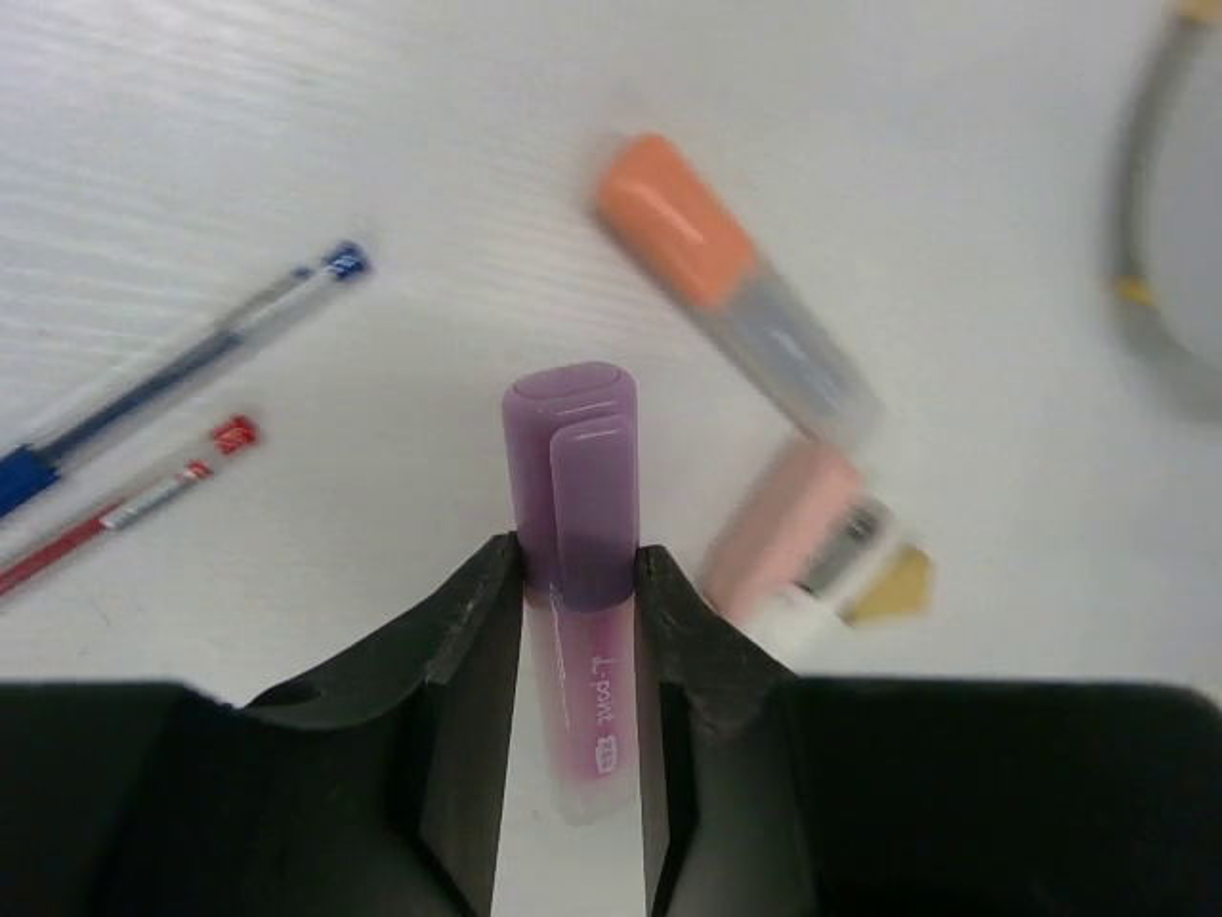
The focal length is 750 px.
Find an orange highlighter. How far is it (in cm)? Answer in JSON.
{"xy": [669, 218], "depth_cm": 18.0}
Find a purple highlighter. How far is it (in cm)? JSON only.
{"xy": [569, 415], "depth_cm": 11.5}
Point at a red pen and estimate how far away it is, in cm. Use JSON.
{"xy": [205, 457], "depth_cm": 17.4}
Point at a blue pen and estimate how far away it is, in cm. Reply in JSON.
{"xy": [35, 463], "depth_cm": 15.6}
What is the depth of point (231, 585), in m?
0.19
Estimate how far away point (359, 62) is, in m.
0.16
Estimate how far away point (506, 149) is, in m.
0.18
